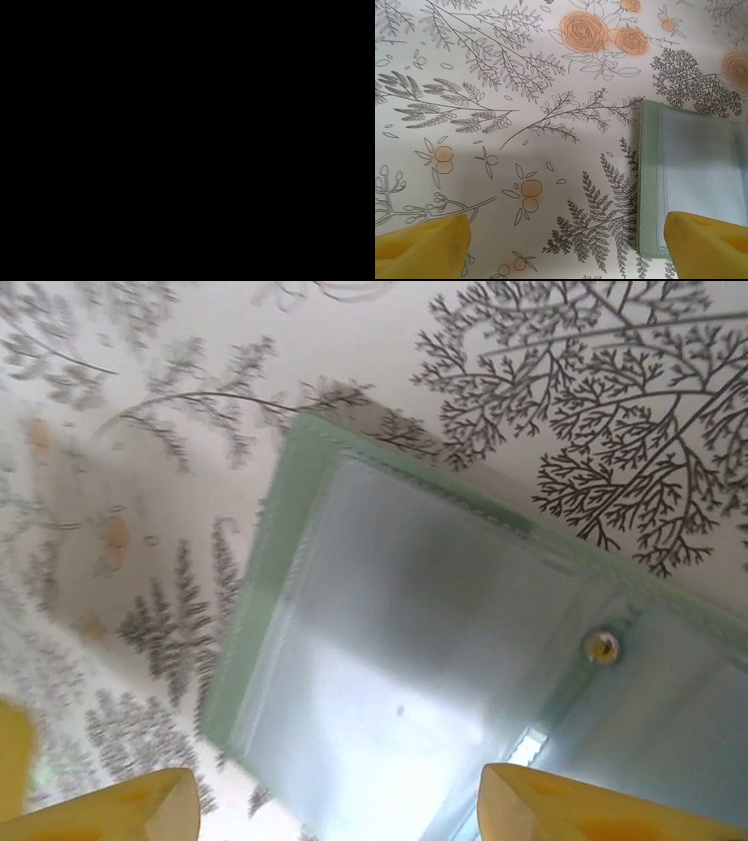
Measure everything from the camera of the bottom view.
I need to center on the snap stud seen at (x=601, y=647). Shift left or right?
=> Right, no doubt.
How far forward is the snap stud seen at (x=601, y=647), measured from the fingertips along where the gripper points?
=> 0.7 in in the pointing direction.
